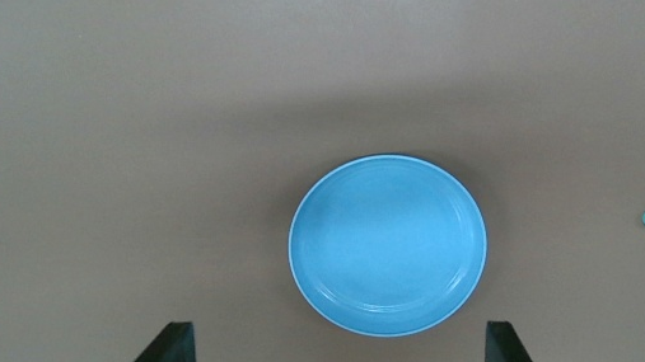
Please estimate how far the blue plate at pixel (x=389, y=244) lies ahead of the gripper tips along its pointing axis.
A) 28.8 in B) 61.7 in C) 13.5 in

C

How far left or right should I steer the arm to line up with the blue plate at pixel (x=389, y=244)?
A) 1.1 in to the left B) 1.1 in to the right

B

